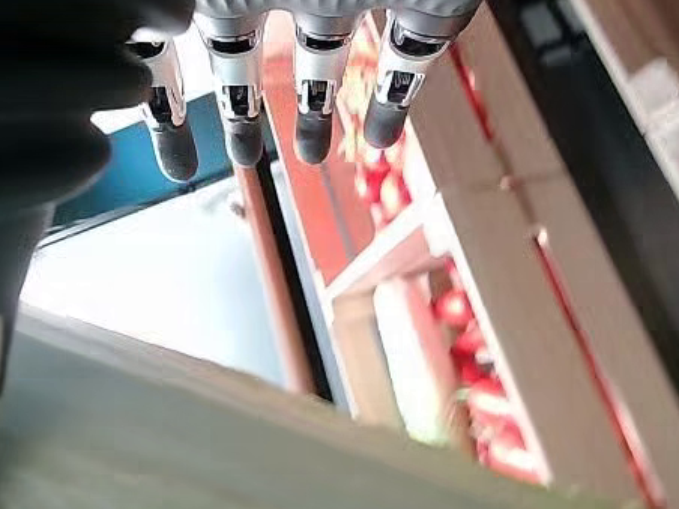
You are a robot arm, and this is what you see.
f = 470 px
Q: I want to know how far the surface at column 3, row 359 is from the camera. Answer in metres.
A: Approximately 0.065 m.
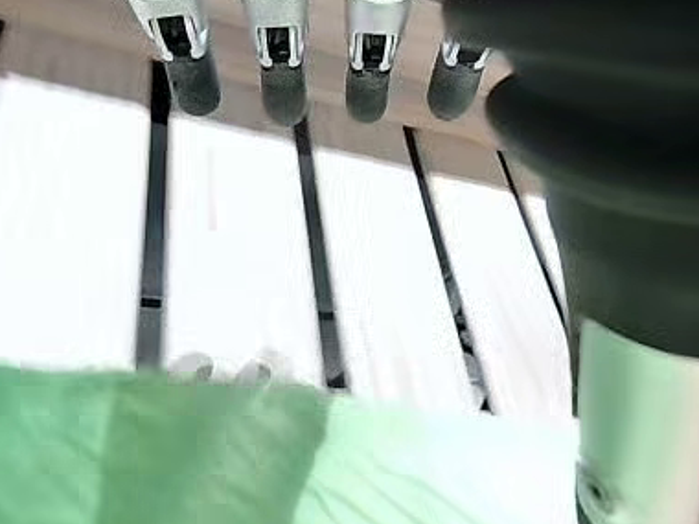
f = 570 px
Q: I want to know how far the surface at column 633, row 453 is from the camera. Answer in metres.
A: Approximately 0.088 m.
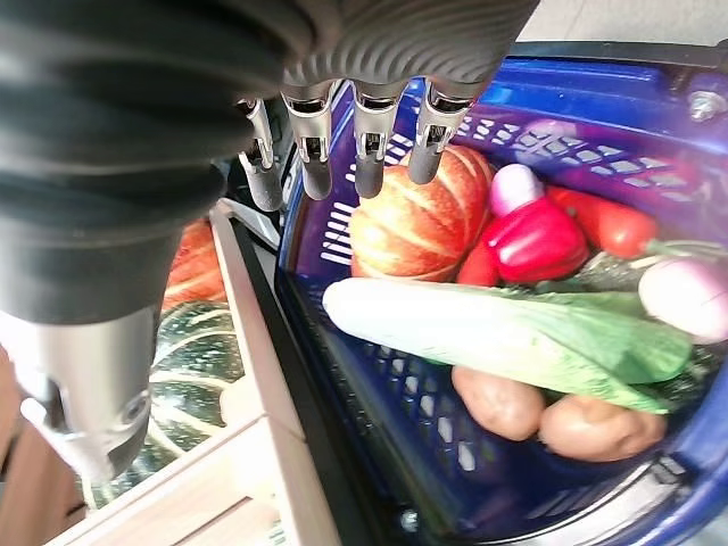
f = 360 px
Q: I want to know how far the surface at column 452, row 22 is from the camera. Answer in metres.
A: Approximately 0.068 m.
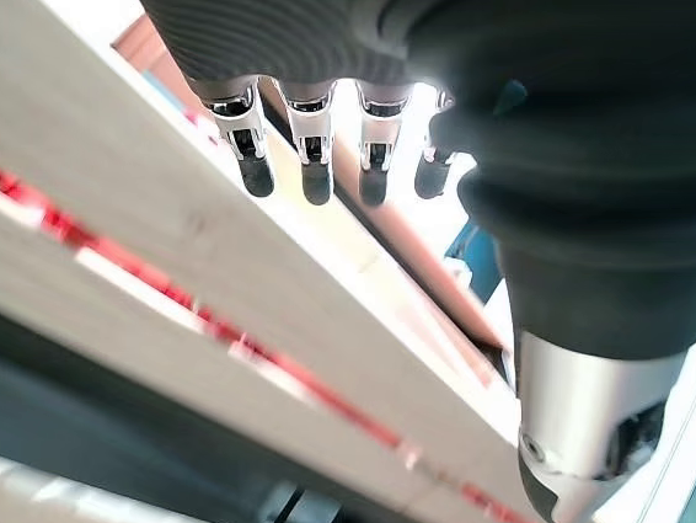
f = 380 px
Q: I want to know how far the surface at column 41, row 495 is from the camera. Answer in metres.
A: Approximately 0.201 m.
